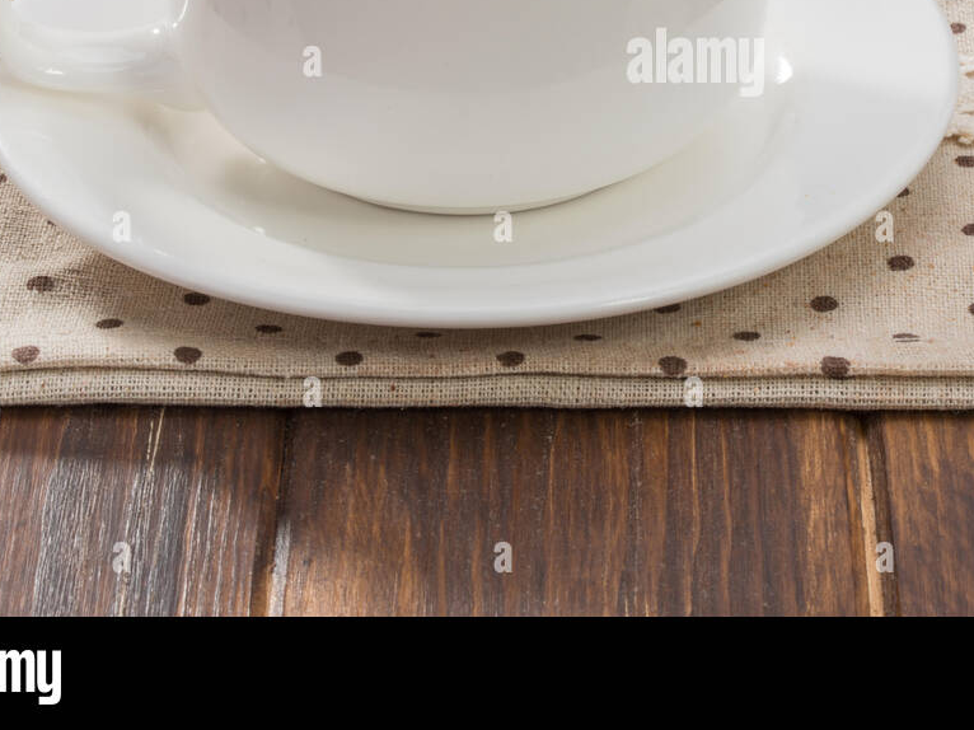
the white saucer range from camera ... 16 inches
